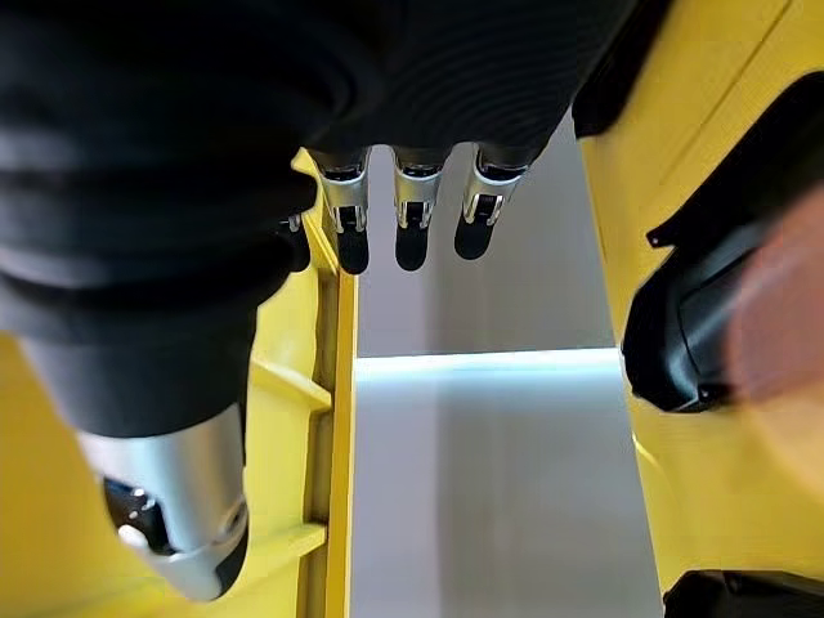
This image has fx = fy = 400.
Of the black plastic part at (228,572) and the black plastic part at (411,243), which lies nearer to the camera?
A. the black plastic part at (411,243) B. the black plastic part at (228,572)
B.
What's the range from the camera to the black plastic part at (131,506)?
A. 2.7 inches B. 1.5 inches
A.
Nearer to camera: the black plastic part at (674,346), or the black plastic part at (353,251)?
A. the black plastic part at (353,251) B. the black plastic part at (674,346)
A.
